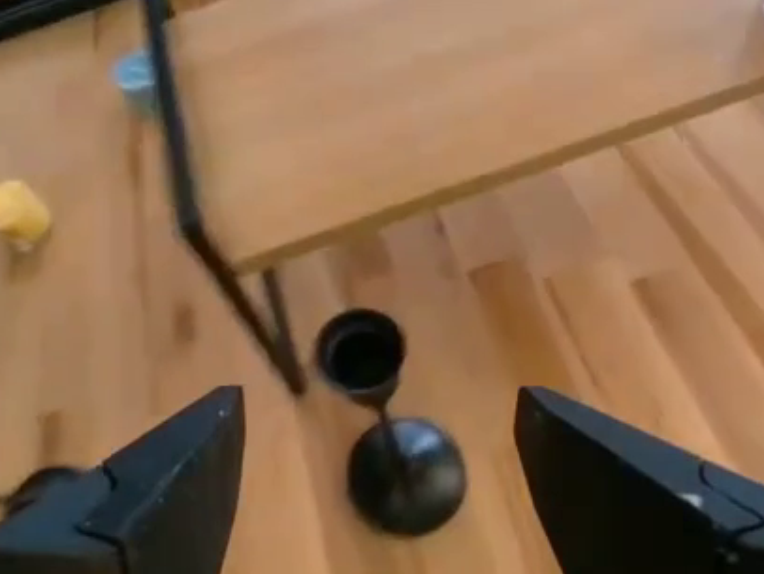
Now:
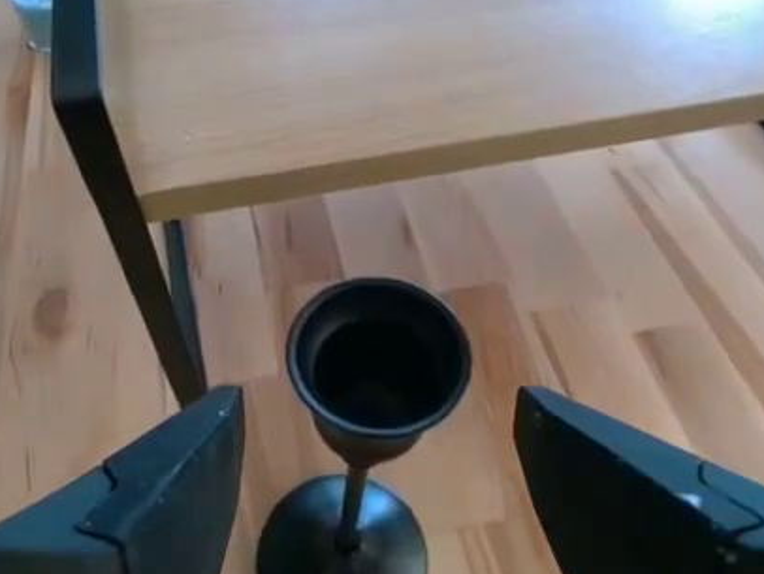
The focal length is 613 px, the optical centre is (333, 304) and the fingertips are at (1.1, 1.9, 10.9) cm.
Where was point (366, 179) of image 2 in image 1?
[399, 216]
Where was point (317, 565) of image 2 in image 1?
[387, 482]
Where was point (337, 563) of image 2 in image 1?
[399, 479]
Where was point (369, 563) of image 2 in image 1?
[417, 476]
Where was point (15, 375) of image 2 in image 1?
[167, 370]
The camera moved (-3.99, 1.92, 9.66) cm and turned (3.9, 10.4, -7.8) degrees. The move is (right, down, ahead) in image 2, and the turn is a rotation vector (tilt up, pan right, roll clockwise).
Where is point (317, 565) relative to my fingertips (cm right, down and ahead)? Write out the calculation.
In image 1: (387, 482)
Lens distortion: small
With the camera's turn undone = (387, 482) rotated by (-3.9, -10.4, 7.8) degrees = (247, 527)
Shift in x = 247 − 317 = -70 px
Pixels from centre = 247 − 333 = -86 px
Depth = (focal length × move right − pixels from centre × move ahead) / shift = (613 × (-3.99) − (-86) × 9.66) / (-70) = (-2445.87 − (-830.76)) / (-70) = -1615.11 / (-70) = 23.1 cm
Right of the camera = (x − centre x) × depth / focal length = (317 − 333) × 23.1 / 613 = -0.6 cm
Down from the camera = (y − centre y) × depth / focal length = (565 − 304) × 23.1 / 613 = 9.8 cm
Offset = (right, down, depth) − fingertips = (-0.6, 9.8, 23.1) − (1.1, 1.9, 10.9) = (-1.7, 7.9, 12.2) cm
Between the fingers? no
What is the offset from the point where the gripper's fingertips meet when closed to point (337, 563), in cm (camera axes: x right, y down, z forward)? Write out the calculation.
In image 1: (399, 479)
Lens distortion: small
With the camera's turn undone = (399, 479) rotated by (-3.9, -10.4, 7.8) degrees = (260, 525)
Shift in x = 260 − 337 = -77 px
Pixels from centre = 260 − 333 = -73 px
Depth = (focal length × move right − pixels from centre × move ahead) / shift = (613 × (-3.99) − (-73) × 9.66) / (-77) = (-2445.87 − (-705.18)) / (-77) = -1740.69 / (-77) = 22.6 cm
Right of the camera = (x − centre x) × depth / focal length = (337 − 333) × 22.6 / 613 = 0.1 cm
Down from the camera = (y − centre y) × depth / focal length = (563 − 304) × 22.6 / 613 = 9.5 cm
Offset = (right, down, depth) − fingertips = (0.1, 9.5, 22.6) − (1.1, 1.9, 10.9) = (-1.0, 7.6, 11.7) cm
Between the fingers? no
